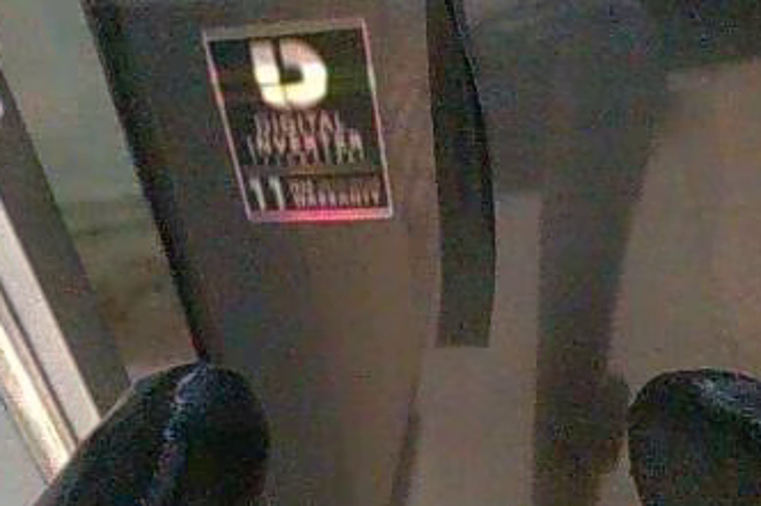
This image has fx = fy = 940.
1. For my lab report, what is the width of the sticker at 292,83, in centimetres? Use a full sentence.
Width-wise, the sticker at 292,83 comes in at 4.3 centimetres.
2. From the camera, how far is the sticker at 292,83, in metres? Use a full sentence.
From the viewpoint of this photo, the sticker at 292,83 is 0.248 metres away.
